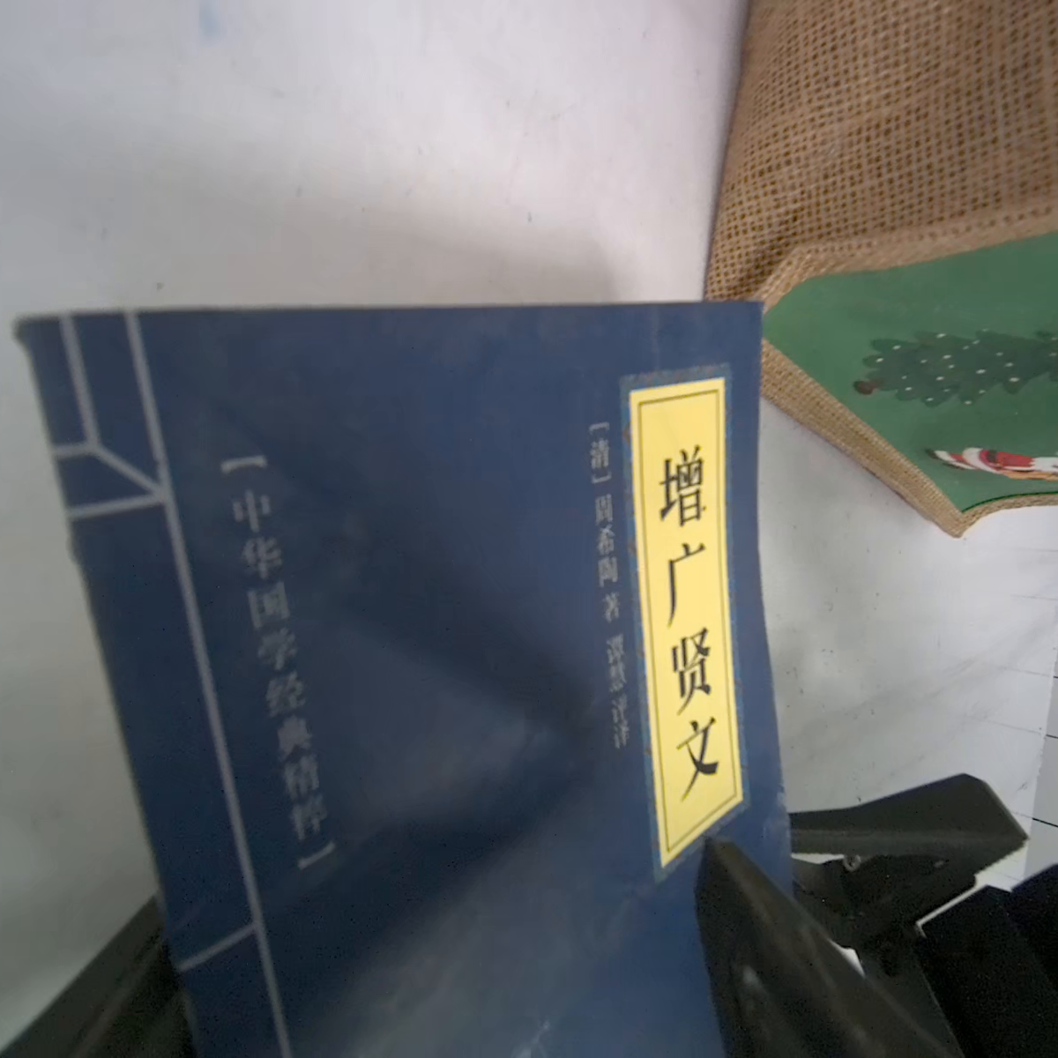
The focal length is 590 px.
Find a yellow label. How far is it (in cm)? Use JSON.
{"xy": [692, 740], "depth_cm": 12.3}
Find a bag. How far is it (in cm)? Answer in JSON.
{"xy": [992, 233], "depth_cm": 12.4}
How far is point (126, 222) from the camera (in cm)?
8.5
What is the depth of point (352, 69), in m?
0.103
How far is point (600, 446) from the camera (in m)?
0.100
